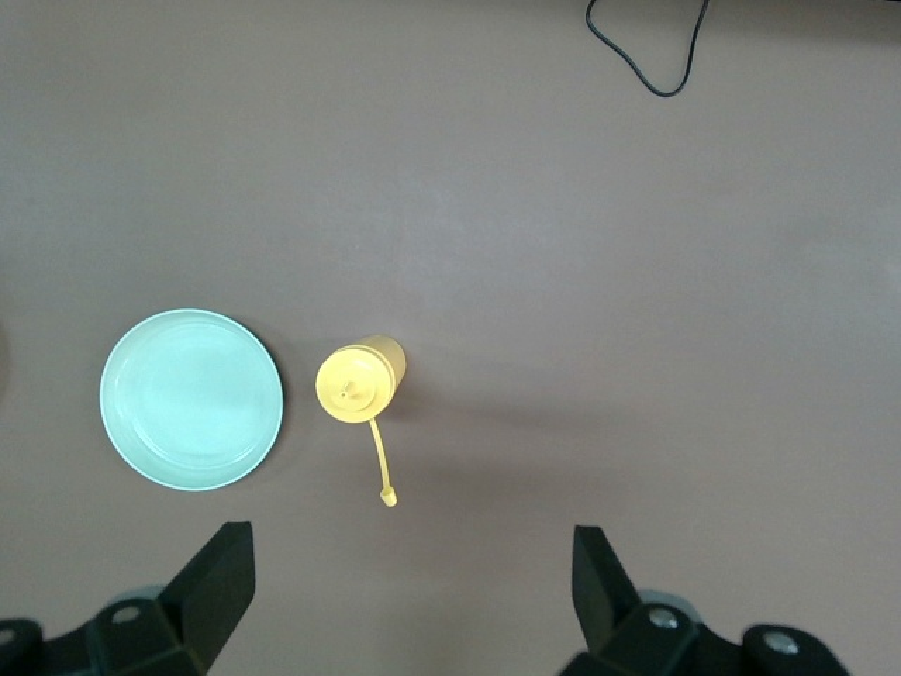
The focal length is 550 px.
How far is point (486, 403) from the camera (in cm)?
61.1
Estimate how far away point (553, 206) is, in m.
0.597
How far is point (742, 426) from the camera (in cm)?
61.5
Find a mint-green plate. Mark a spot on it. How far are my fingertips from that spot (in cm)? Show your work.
Where the fingertips would meet: at (418, 539), depth ≈ 16.4 cm
Mint-green plate: at (192, 400), depth ≈ 60.3 cm
Forward = object depth - fingertip depth = 60.3 - 16.4 = 43.9 cm
Right of the fingertips ≈ -28.0 cm
Down from the fingertips ≈ 0.7 cm
Distance = √(forward² + right² + down²) = √(43.9² + (-28.0)² + 0.7²) = 52.1 cm
